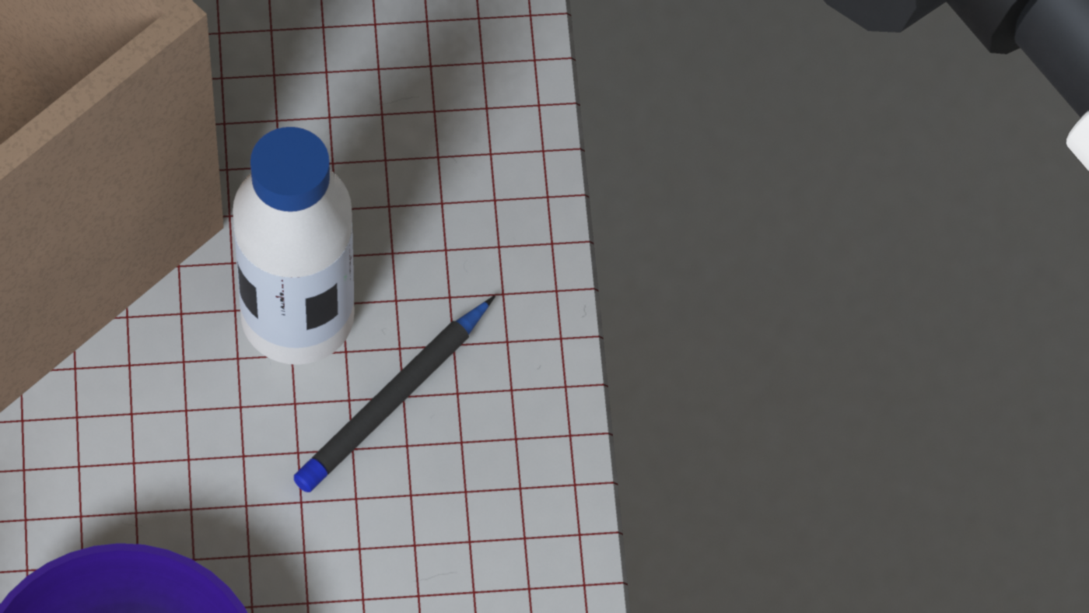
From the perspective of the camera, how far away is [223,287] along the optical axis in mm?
1804

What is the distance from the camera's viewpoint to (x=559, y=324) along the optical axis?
180.1 centimetres

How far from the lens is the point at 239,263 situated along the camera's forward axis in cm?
174.0

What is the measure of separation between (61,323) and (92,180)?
90 mm

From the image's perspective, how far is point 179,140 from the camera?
172.5 cm

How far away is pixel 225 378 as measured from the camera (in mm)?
1785

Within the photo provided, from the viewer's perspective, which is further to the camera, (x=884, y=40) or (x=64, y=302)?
(x=884, y=40)

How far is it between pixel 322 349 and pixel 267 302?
4.6 centimetres

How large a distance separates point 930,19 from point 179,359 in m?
1.144

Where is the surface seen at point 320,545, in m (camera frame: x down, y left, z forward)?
(0.095, 0.089, 1.753)

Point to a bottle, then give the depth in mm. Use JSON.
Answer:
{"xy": [294, 250], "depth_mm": 1706}

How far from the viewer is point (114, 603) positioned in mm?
1722

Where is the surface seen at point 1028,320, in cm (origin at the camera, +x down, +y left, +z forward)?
(0.8, -30.0, 274.5)

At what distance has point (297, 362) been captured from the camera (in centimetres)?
178.7

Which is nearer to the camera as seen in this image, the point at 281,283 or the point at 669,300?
the point at 281,283

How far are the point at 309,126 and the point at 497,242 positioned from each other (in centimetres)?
9.5

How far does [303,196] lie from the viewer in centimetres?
168.2

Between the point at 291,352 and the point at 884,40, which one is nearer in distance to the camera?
the point at 291,352
